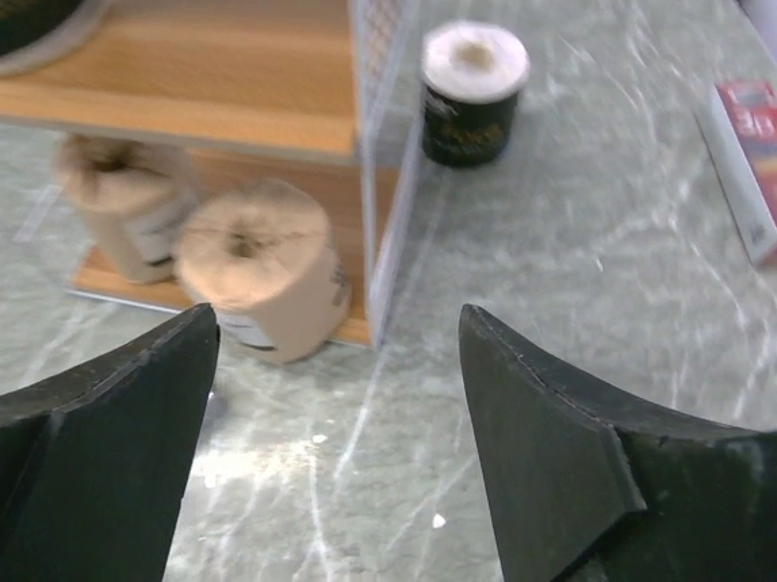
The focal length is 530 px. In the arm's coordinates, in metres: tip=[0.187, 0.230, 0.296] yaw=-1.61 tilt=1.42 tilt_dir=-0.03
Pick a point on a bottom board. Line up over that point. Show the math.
Bottom board: pixel (333, 183)
Where the gripper would land: (384, 482)
Offset right in the picture ≈ -0.045 m
Offset up in the picture ≈ 0.280 m
Picture right, in the arm's axes = (cos(yaw), sin(yaw)) = (cos(-1.61), sin(-1.61)) = (-0.039, -0.999)
Picture up, in the arm's axes = (-sin(yaw), cos(yaw)) = (0.999, -0.039)
Move = offset right × picture right + offset up × picture up = -0.045 × (-0.039, -0.999) + 0.280 × (0.999, -0.039) = (0.281, 0.034) m
Target = tip + move = (0.187, 0.230) + (0.281, 0.034) = (0.468, 0.264) m
Length of the move = √(0.281² + 0.034²) = 0.283 m
Lined up already (within 0.02 m)? 0.283 ≥ 0.02, so no
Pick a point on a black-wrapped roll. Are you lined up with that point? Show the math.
Black-wrapped roll: pixel (6, 3)
Where the gripper would land: (384, 482)
Offset right in the picture ≈ -0.171 m
Offset up in the picture ≈ 0.179 m
Picture right, in the arm's axes = (cos(yaw), sin(yaw)) = (cos(-1.61), sin(-1.61)) = (-0.039, -0.999)
Picture up, in the arm's axes = (-sin(yaw), cos(yaw)) = (0.999, -0.039)
Move = offset right × picture right + offset up × picture up = -0.171 × (-0.039, -0.999) + 0.179 × (0.999, -0.039) = (0.185, 0.164) m
Target = tip + move = (0.187, 0.230) + (0.185, 0.164) = (0.372, 0.394) m
Length of the move = √(0.185² + 0.164²) = 0.247 m
Lined up (within 0.02 m)? 0.247 ≥ 0.02, so no
